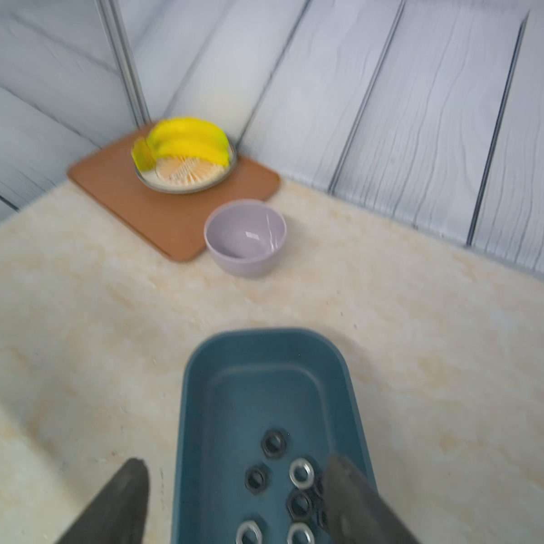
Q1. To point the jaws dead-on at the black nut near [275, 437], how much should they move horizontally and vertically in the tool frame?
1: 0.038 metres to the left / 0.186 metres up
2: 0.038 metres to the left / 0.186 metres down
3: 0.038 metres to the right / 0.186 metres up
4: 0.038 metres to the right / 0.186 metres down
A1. 4

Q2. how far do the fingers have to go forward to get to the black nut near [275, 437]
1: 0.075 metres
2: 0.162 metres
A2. 2

